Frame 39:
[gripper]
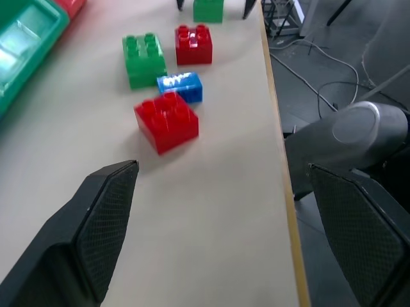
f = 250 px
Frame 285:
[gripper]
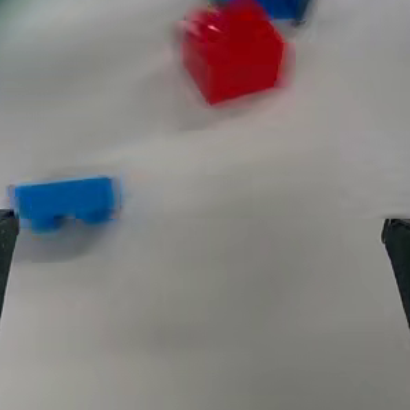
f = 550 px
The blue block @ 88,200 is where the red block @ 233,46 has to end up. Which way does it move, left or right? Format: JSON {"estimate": "left"}
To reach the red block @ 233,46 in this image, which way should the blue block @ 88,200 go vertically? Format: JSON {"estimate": "up"}
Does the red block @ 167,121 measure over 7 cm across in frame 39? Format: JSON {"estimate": false}
